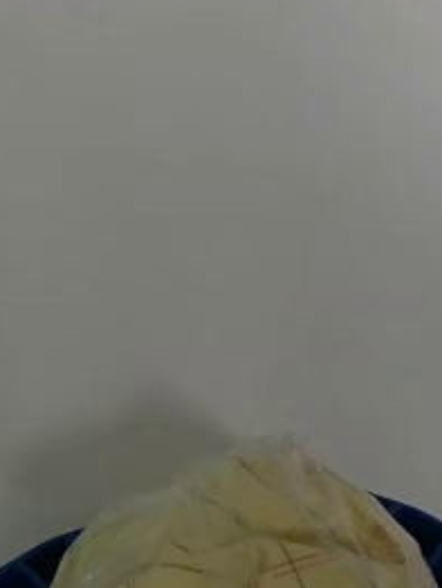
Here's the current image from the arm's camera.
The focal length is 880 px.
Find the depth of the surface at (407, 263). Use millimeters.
I'd say 168 mm.
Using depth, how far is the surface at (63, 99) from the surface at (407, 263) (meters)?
Roughly 0.072 m in a straight line.
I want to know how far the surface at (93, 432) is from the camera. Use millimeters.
Looks like 152 mm.
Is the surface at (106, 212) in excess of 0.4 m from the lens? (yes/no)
no
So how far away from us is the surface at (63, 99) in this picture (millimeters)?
The camera is 162 mm from the surface at (63, 99).
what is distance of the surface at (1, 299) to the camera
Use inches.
Roughly 6.1 in.
